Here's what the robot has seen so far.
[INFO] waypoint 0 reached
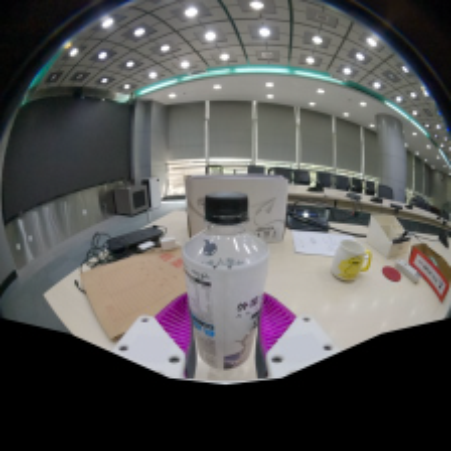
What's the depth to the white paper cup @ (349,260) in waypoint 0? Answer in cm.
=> Seen from the camera, the white paper cup @ (349,260) in waypoint 0 lies at a depth of 34 cm.
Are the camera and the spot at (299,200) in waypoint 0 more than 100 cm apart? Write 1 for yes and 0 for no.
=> 1
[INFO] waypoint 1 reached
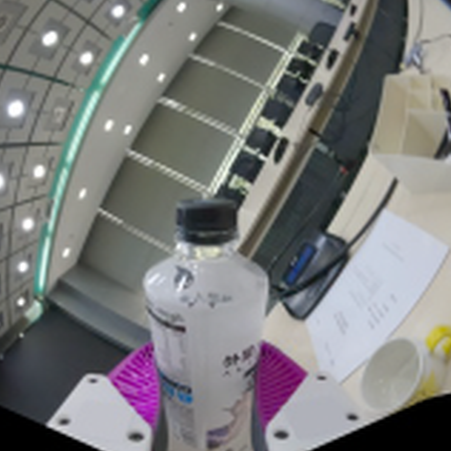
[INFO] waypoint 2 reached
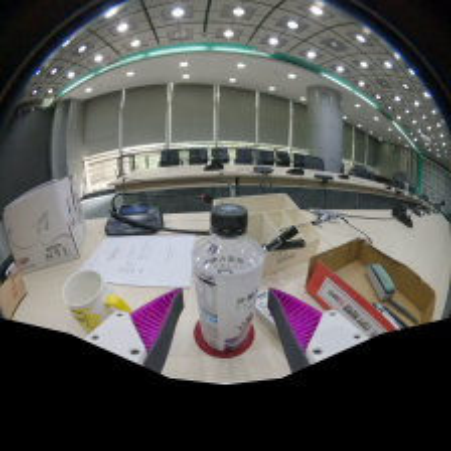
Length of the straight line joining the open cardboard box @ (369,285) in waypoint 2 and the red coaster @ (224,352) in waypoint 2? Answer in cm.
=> The direct distance between the open cardboard box @ (369,285) in waypoint 2 and the red coaster @ (224,352) in waypoint 2 works out to 35 cm.
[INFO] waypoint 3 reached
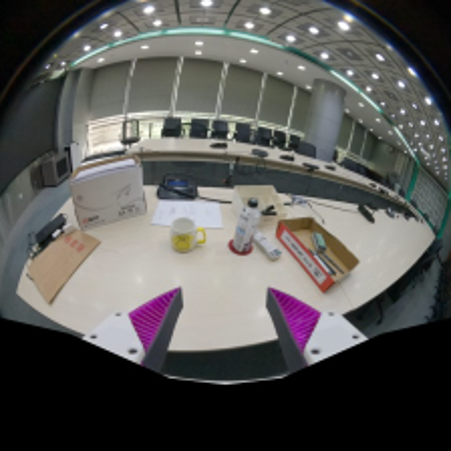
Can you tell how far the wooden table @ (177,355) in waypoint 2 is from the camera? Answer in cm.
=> The wooden table @ (177,355) in waypoint 2 is at a depth of 19 cm.
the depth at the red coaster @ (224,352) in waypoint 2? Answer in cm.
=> The camera sees the red coaster @ (224,352) in waypoint 2 at a depth of 19 cm.
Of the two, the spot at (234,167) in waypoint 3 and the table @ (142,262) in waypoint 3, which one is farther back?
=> Measured from the camera, the farther of the spot at (234,167) in waypoint 3 and the table @ (142,262) in waypoint 3 is the spot at (234,167) in waypoint 3.
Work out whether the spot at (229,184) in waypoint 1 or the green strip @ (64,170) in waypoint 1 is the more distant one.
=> Seen from the camera, of the spot at (229,184) in waypoint 1 and the green strip @ (64,170) in waypoint 1 the further one is the spot at (229,184) in waypoint 1.
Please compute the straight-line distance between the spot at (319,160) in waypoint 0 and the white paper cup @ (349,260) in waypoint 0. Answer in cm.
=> Straight-line distance, the spot at (319,160) in waypoint 0 to the white paper cup @ (349,260) in waypoint 0: 557 cm.
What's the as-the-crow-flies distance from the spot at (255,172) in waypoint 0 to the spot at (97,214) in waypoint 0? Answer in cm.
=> Going straight from the spot at (255,172) in waypoint 0 to the spot at (97,214) in waypoint 0 covers 414 cm.
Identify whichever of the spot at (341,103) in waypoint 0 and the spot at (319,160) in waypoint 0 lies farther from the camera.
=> Of the spot at (341,103) in waypoint 0 and the spot at (319,160) in waypoint 0, the more distant from the viewpoint is the spot at (319,160) in waypoint 0.
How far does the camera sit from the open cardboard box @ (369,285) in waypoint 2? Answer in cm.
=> The distance between the lens and the open cardboard box @ (369,285) in waypoint 2 is 29 cm.
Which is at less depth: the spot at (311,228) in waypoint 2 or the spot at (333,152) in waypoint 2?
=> For the spot at (311,228) in waypoint 2 versus the spot at (333,152) in waypoint 2, closer to the camera is the spot at (311,228) in waypoint 2.
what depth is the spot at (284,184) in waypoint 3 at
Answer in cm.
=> The camera's distance to the spot at (284,184) in waypoint 3 comes out to 241 cm.
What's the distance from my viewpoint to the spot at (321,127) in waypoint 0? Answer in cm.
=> The spot at (321,127) in waypoint 0 has a depth from the camera of 440 cm.
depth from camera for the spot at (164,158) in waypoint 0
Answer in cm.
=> The picture puts the spot at (164,158) in waypoint 0 at a depth of 467 cm.
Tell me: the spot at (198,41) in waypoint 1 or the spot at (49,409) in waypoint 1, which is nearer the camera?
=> Of the spot at (198,41) in waypoint 1 and the spot at (49,409) in waypoint 1, the camera is closer to the spot at (49,409) in waypoint 1.
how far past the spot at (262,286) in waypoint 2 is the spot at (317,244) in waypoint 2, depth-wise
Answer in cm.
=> Depth-wise, the spot at (317,244) in waypoint 2 exceeds the spot at (262,286) in waypoint 2 by 6 cm.
